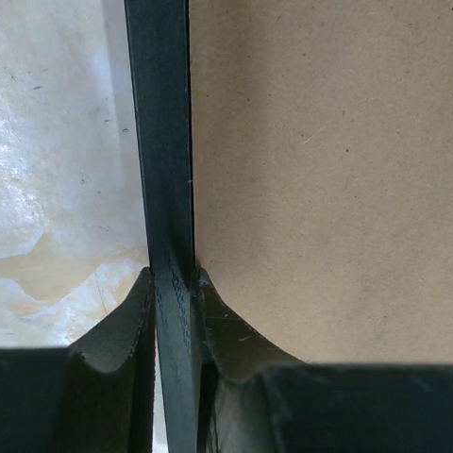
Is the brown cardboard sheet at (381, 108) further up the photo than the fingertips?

Yes.

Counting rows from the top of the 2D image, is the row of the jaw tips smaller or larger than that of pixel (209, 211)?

Larger.

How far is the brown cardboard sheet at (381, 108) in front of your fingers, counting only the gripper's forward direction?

0.027 metres.

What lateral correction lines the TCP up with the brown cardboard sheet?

0.063 metres to the right.

